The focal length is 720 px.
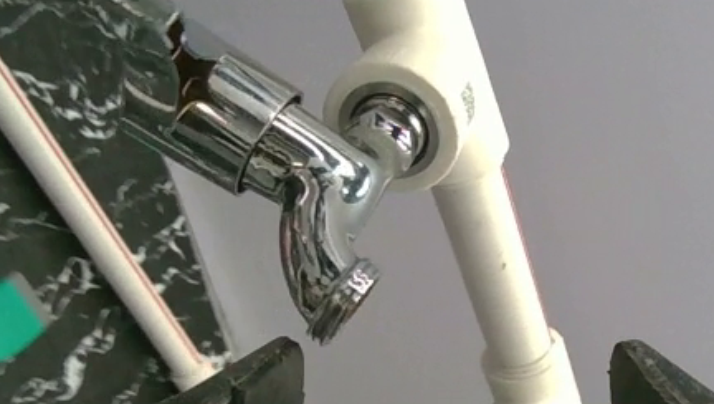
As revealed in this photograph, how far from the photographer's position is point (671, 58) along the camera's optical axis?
543 mm

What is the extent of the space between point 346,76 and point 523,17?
1.422 feet

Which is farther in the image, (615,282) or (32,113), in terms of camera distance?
(615,282)

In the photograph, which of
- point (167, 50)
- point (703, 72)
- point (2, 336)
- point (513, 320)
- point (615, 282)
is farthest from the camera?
point (615, 282)

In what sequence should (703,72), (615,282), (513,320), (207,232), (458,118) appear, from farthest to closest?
(207,232), (615,282), (703,72), (513,320), (458,118)

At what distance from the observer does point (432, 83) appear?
18.4cm

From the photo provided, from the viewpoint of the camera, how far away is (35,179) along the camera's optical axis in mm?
570

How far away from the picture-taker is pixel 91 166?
0.621 m

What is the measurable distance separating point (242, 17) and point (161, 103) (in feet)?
1.730

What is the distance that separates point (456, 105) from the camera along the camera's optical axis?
18.8cm

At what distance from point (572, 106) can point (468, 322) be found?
0.222 m

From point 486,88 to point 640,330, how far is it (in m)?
0.467

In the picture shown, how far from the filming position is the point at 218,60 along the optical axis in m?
0.159

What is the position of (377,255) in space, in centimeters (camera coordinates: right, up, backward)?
(2.2, -5.1, -68.1)

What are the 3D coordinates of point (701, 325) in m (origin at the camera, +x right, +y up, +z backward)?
(0.300, -0.106, -0.579)

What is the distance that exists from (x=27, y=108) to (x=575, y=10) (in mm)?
406

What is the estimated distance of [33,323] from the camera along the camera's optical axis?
51.4cm

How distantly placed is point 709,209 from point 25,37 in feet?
1.791

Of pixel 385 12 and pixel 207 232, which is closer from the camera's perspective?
pixel 385 12

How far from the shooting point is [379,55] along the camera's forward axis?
0.622ft

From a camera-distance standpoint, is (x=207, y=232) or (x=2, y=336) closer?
(x=2, y=336)

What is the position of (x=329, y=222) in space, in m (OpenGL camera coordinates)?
(-0.005, -0.004, -0.151)

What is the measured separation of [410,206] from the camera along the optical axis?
65.7 cm
